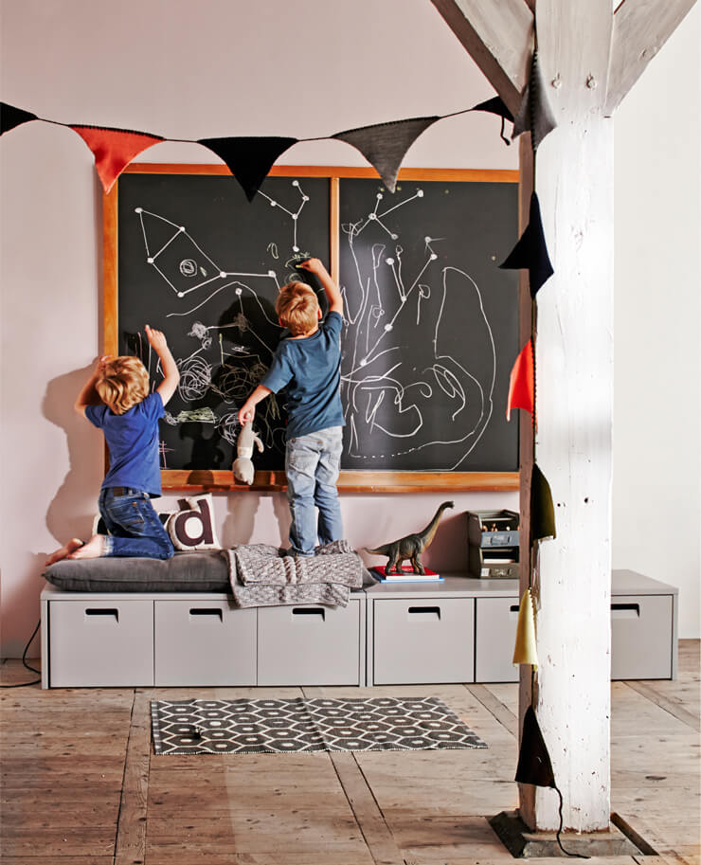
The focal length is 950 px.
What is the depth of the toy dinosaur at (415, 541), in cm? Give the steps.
Endpoints: (366, 552), (453, 501)
Physical span ≈ 41.2 cm
Span in pixels = √((453 - 366)² + (552 - 501)²) = 101 px
Depth = focal length · physical span / span in pixels = 950 · 41.2 / 101 = 387.5 cm
